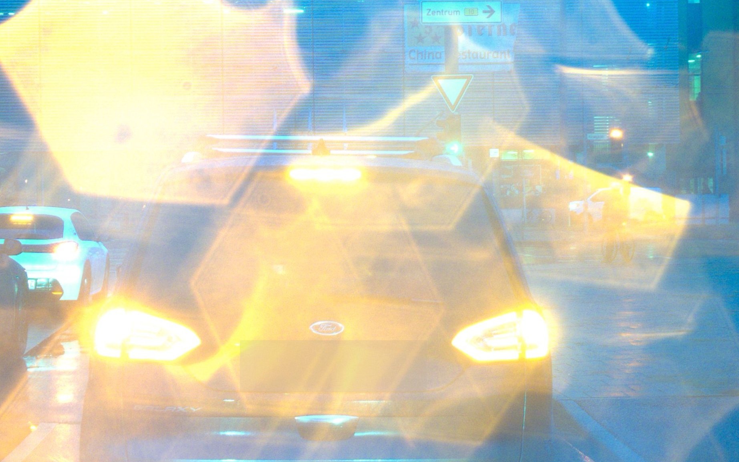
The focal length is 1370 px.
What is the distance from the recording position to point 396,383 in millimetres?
4731

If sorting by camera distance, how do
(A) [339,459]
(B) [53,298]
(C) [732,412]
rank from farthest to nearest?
(B) [53,298]
(C) [732,412]
(A) [339,459]

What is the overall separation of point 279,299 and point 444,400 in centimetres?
66

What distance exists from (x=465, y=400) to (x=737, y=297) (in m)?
15.1

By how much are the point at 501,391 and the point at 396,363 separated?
1.28ft

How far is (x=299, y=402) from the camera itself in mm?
4675

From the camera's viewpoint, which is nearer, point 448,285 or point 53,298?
point 448,285

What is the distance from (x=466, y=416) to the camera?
4723 millimetres

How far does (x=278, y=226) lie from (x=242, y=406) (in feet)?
2.02

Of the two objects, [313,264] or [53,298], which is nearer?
[313,264]

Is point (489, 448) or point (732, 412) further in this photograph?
point (732, 412)

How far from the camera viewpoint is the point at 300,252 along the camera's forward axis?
4.71 meters

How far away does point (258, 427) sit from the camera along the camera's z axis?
4.68 meters

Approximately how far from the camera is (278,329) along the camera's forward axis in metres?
4.74

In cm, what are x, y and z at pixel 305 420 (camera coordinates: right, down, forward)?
(-22, 65, 470)

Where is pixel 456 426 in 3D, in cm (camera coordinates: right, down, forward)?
(30, 67, 471)

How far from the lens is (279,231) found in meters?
4.71

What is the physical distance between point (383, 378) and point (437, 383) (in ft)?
0.63

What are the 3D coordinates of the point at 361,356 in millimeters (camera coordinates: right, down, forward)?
(-26, 429, 4717)

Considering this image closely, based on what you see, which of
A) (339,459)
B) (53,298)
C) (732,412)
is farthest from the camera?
(53,298)

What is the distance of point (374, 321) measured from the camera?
4.74m

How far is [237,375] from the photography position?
471 cm

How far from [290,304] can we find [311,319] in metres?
0.09
